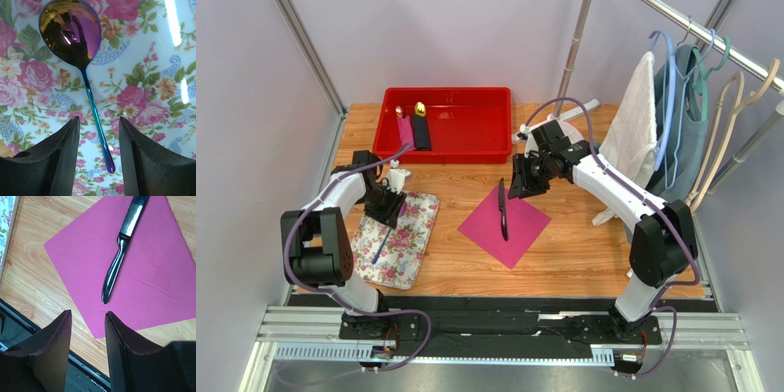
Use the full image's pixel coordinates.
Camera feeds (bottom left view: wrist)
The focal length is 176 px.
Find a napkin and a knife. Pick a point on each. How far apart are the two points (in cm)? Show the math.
Napkin: pixel (169, 277), depth: about 23.4 cm
Knife: pixel (120, 249), depth: about 24.6 cm
Difference across the image: about 7.6 cm
Depth difference = 24.6 - 23.4 = 1.2 cm
Total distance = sqrt(difference across the image^2 + depth difference^2) = sqrt(7.6^2 + 1.2^2) = 7.7 cm
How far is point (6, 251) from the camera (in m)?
0.36
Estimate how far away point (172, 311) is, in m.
0.25
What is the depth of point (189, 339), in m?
0.25
